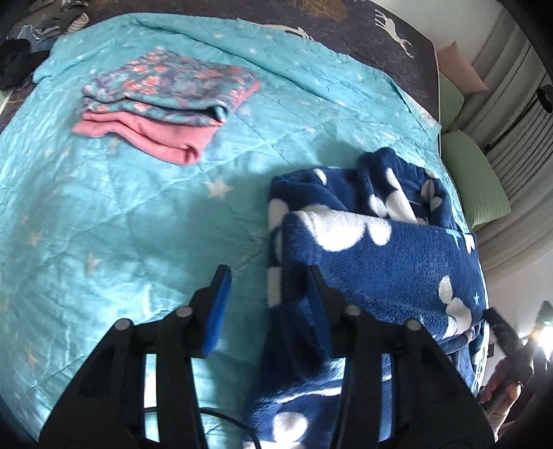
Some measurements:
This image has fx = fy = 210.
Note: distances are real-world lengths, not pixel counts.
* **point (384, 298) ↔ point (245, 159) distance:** 0.186 m.
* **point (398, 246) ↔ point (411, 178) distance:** 0.179 m.
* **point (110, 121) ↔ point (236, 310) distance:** 0.225 m.
